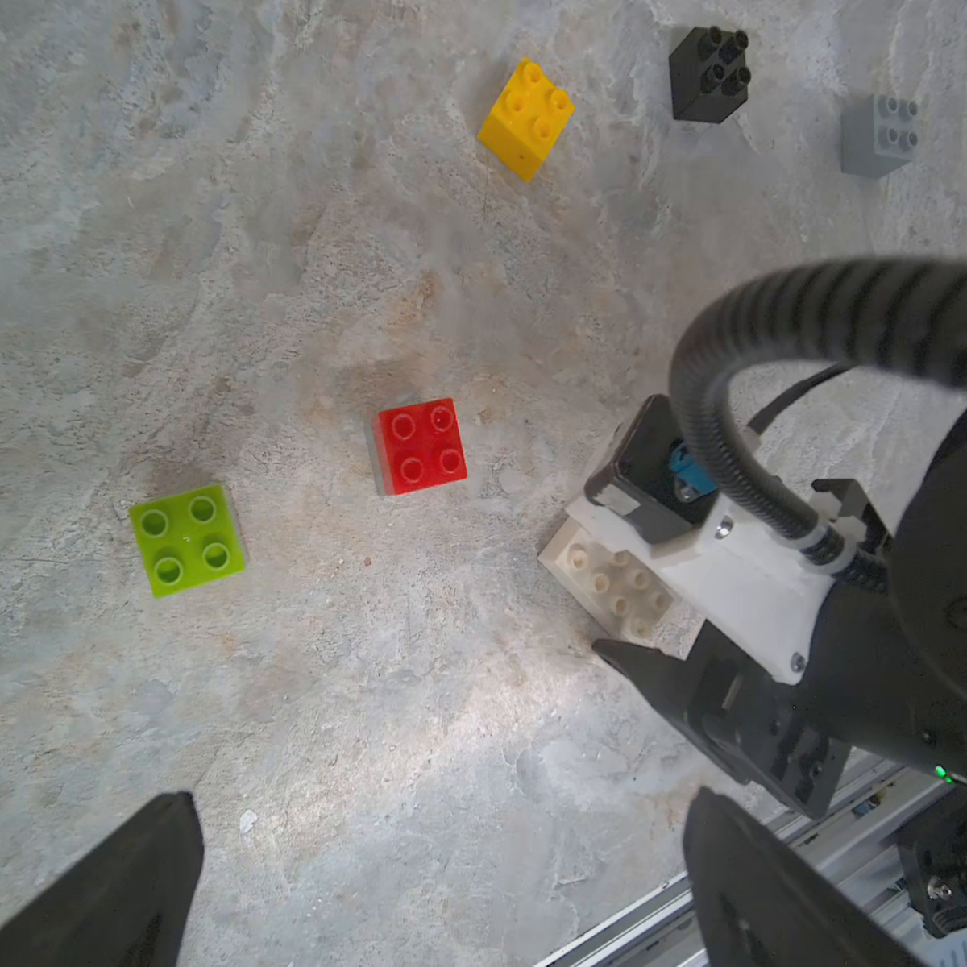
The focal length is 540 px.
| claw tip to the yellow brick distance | 267 mm |
